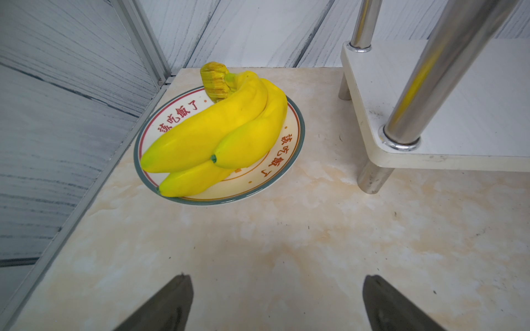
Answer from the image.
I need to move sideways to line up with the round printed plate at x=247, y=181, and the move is 2.5 cm to the left.
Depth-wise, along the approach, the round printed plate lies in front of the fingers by 10.6 cm.
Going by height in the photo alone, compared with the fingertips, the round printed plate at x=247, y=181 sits higher.
